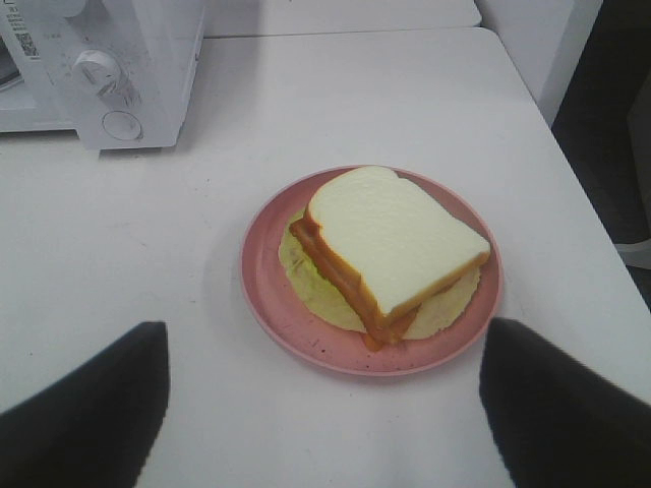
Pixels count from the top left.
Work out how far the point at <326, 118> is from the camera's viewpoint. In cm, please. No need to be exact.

58 centimetres

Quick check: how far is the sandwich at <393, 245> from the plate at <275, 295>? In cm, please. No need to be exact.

10 centimetres

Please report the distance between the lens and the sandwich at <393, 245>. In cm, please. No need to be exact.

39 centimetres

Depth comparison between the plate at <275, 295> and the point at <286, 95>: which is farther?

the point at <286, 95>

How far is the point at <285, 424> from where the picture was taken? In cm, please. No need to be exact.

35 centimetres

